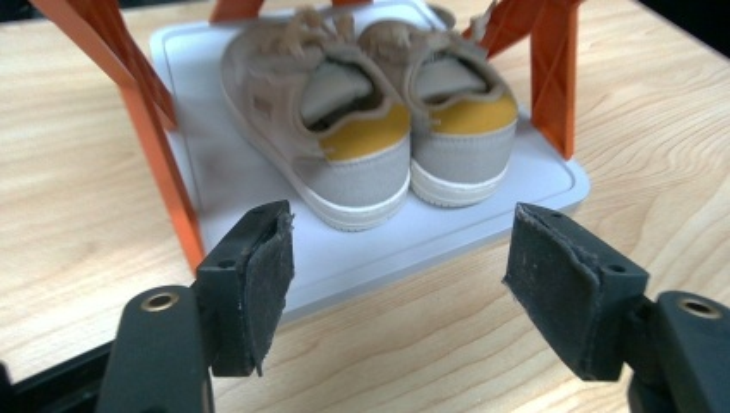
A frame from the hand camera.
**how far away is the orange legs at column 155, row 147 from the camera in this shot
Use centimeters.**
About 15.7cm.

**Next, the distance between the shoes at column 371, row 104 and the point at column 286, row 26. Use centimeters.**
About 7.4cm.

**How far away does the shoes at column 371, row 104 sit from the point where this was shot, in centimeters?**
About 17.9cm.

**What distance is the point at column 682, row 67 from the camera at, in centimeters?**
About 35.0cm.

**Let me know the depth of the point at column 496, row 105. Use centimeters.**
About 18.4cm.

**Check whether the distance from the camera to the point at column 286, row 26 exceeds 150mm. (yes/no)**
Yes.

